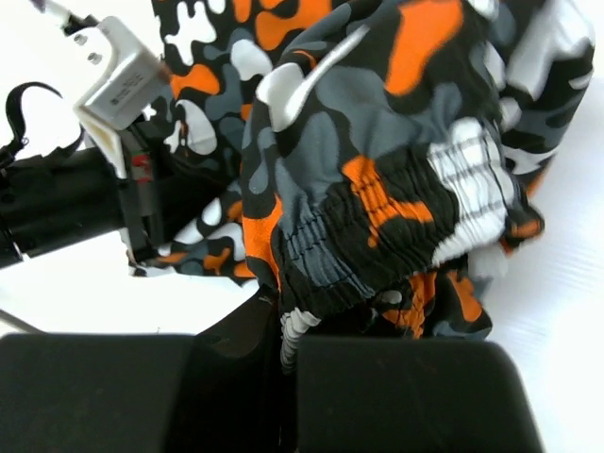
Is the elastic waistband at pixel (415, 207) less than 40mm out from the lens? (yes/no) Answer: no
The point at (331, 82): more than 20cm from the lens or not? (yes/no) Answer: no
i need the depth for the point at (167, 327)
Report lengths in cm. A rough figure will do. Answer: 40cm
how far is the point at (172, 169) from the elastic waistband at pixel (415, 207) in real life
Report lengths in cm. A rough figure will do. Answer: 20cm
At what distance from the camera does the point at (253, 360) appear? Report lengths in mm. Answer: 55mm
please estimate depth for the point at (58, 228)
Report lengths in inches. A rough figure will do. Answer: 8in
